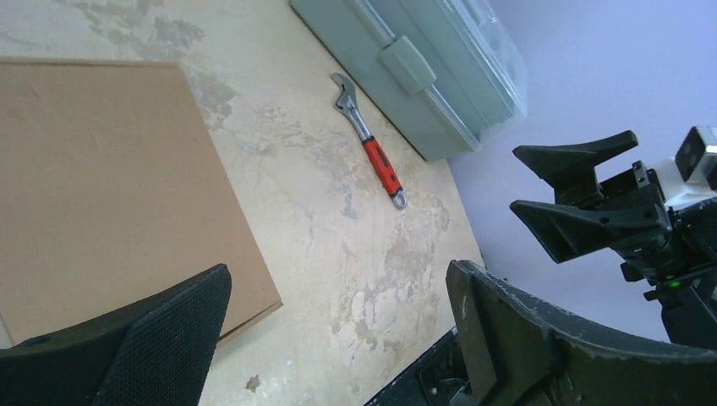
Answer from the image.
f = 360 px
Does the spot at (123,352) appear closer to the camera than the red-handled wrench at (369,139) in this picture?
yes
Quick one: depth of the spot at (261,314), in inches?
13.3 inches
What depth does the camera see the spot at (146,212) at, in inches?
11.6 inches
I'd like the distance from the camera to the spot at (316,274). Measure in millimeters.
474 millimeters
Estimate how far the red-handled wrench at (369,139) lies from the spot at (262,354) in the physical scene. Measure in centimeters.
37.4 centimeters
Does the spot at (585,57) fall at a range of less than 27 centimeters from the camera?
no
